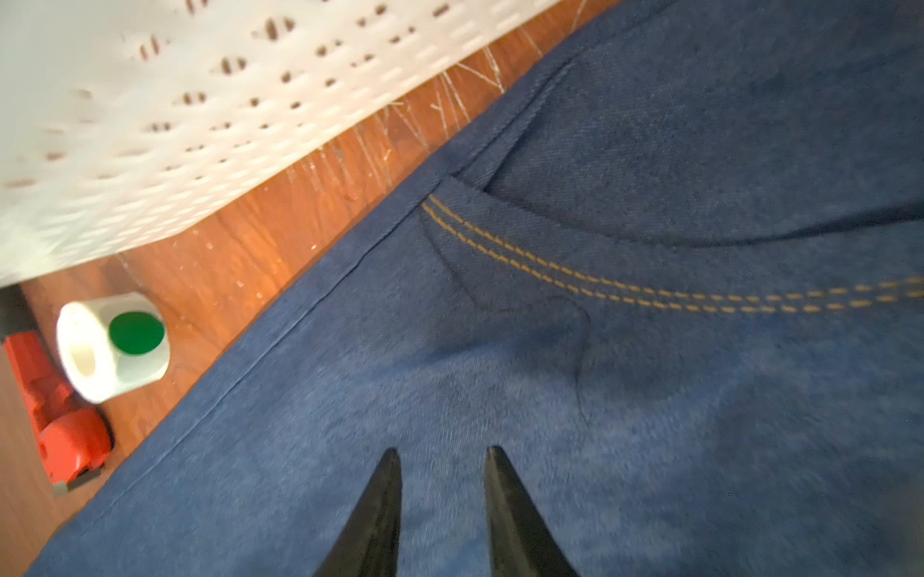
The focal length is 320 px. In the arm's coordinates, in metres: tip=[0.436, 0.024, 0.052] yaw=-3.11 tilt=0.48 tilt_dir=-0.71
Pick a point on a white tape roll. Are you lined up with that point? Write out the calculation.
White tape roll: at (113, 345)
Going straight down, the gripper lands at: (474, 407)
Error right in the image ≈ -0.191 m
Error up in the image ≈ 0.007 m
Image right, in the arm's axes = (cos(yaw), sin(yaw)) = (cos(-3.11), sin(-3.11)) = (-1.000, -0.032)
Image up, in the arm's axes = (-sin(yaw), cos(yaw)) = (0.032, -1.000)
Move = error right · image right + error up · image up = -0.191 · (-1.000, -0.032) + 0.007 · (0.032, -1.000) = (0.191, -0.001) m
New position = tip + move = (0.436, 0.024) + (0.191, -0.001) = (0.627, 0.023) m
Distance to move = √(0.191² + (-0.001)²) = 0.191 m
Lined up (within 0.02 m)? 0.191 ≥ 0.02, so no
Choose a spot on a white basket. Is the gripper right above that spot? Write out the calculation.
White basket: at (165, 101)
Going straight down, the gripper lands at: (474, 407)
Error right in the image ≈ -0.053 m
Error up in the image ≈ 0.090 m
Image right, in the arm's axes = (cos(yaw), sin(yaw)) = (cos(-3.11), sin(-3.11)) = (-1.000, -0.032)
Image up, in the arm's axes = (-sin(yaw), cos(yaw)) = (0.032, -1.000)
Move = error right · image right + error up · image up = -0.053 · (-1.000, -0.032) + 0.090 · (0.032, -1.000) = (0.056, -0.088) m
New position = tip + move = (0.436, 0.024) + (0.056, -0.088) = (0.492, -0.064) m
Distance to move = √(0.056² + (-0.088)²) = 0.104 m
Lined up (within 0.02 m)? 0.104 ≥ 0.02, so no
